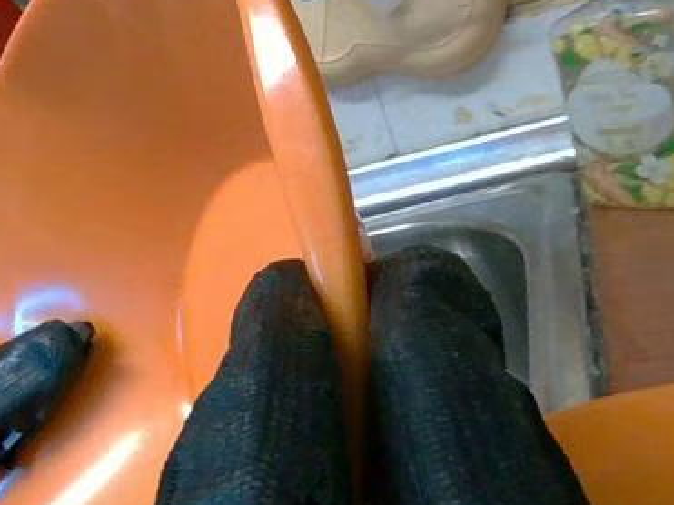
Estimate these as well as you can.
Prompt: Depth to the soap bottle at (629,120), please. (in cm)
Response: Around 43.2 centimeters

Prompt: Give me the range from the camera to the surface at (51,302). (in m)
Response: Around 0.245 meters

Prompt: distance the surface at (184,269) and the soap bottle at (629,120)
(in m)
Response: Around 0.311 meters

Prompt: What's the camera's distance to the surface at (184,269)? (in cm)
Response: Around 22.4 centimeters

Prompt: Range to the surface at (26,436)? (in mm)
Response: Around 229 millimeters

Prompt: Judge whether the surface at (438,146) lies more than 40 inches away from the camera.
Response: No

